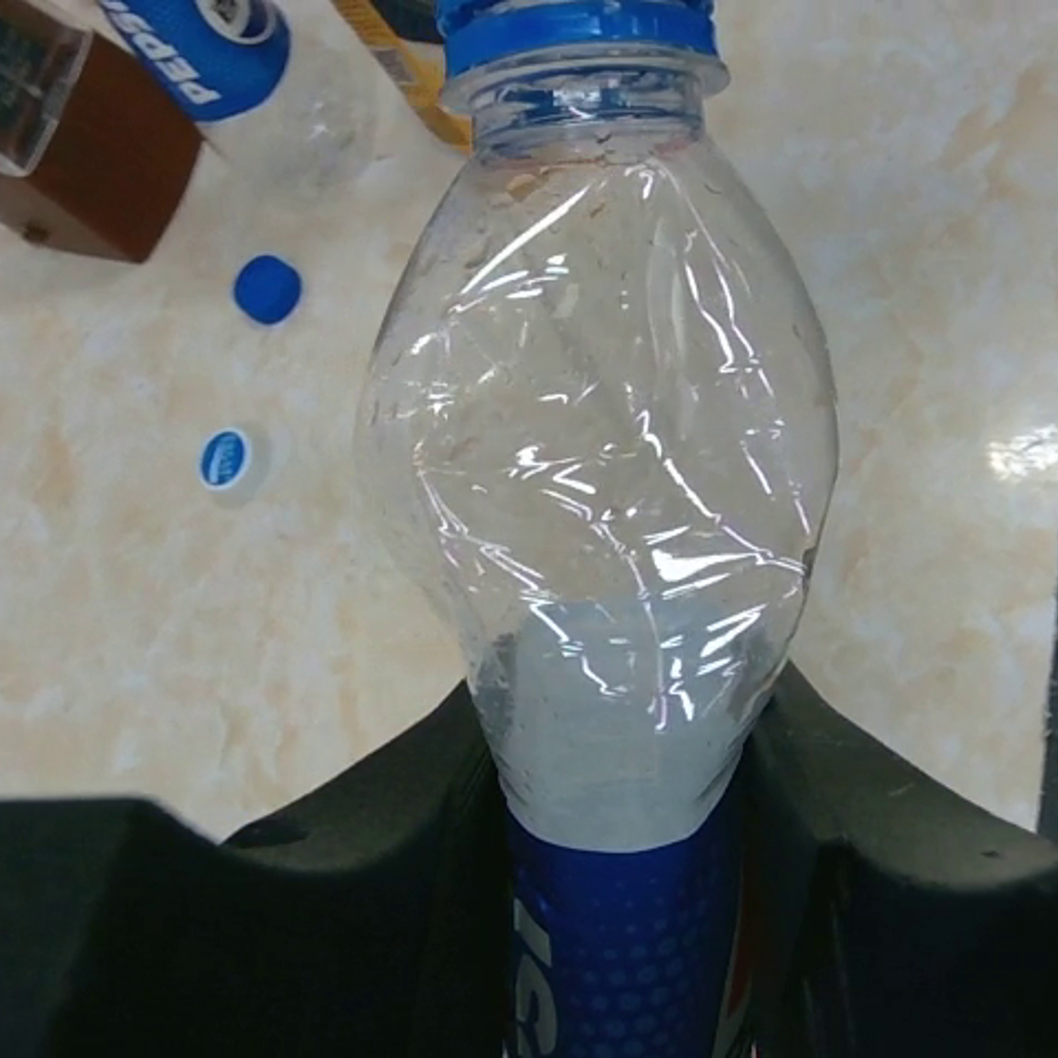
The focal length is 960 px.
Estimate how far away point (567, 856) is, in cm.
9.7
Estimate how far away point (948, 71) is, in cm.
35.8
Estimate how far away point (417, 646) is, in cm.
37.0
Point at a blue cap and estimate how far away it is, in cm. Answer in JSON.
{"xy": [265, 292], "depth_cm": 43.0}
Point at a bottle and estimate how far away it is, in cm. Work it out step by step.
Pixel: (596, 430)
Endpoints: (382, 529), (821, 529)
Size in pixels = 821 - 382 = 439 px
Actual size: about 4.4 cm
Distance from the camera = focal length * actual size / size in pixels = 960 * 4.4 / 439 = 9.6 cm
